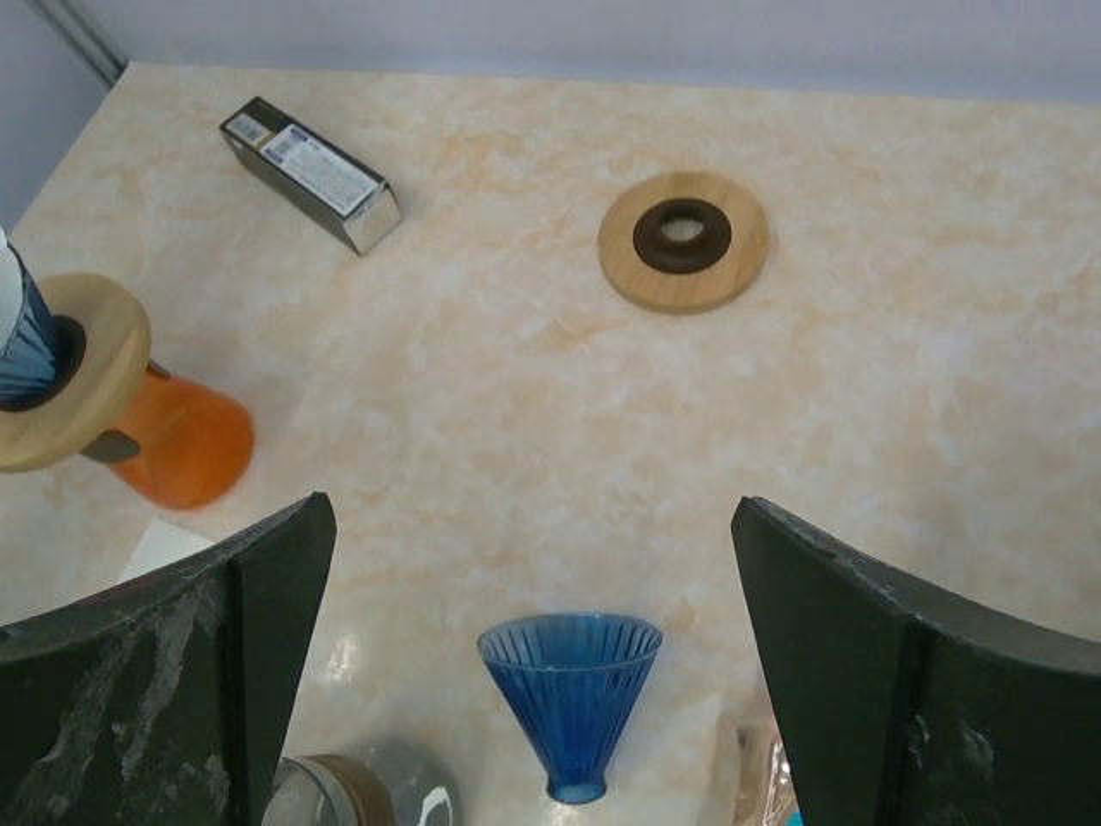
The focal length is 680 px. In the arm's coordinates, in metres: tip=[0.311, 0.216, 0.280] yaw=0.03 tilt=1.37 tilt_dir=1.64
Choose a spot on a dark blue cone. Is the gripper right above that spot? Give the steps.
Dark blue cone: at (572, 671)
Where the gripper would land: (627, 674)
Gap right in the image: about -0.019 m
Gap up in the image: about -0.009 m
Image right, in the arm's axes = (cos(yaw), sin(yaw)) = (cos(0.03), sin(0.03)) = (1.000, 0.030)
Image up, in the arm's axes = (-sin(yaw), cos(yaw)) = (-0.030, 1.000)
Move = gap right * image right + gap up * image up = -0.019 * (1.000, 0.030) + (-0.009) * (-0.030, 1.000) = (-0.019, -0.010) m
Target = tip + move = (0.311, 0.216) + (-0.019, -0.010) = (0.292, 0.206) m
Distance to move = sqrt((-0.019)^2 + (-0.010)^2) = 0.021 m
Lined up (within 0.02 m)? 0.021 >= 0.02, so no
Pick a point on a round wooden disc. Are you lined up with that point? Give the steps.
Round wooden disc: at (663, 291)
Where the gripper would land: (627, 674)
Gap right in the image: about 0.039 m
Gap up in the image: about 0.245 m
Image right, in the arm's axes = (cos(yaw), sin(yaw)) = (cos(0.03), sin(0.03)) = (1.000, 0.030)
Image up, in the arm's axes = (-sin(yaw), cos(yaw)) = (-0.030, 1.000)
Move = gap right * image right + gap up * image up = 0.039 * (1.000, 0.030) + 0.245 * (-0.030, 1.000) = (0.032, 0.246) m
Target = tip + move = (0.311, 0.216) + (0.032, 0.246) = (0.343, 0.462) m
Distance to move = sqrt(0.032^2 + 0.246^2) = 0.248 m
Lined up (within 0.02 m)? 0.248 >= 0.02, so no
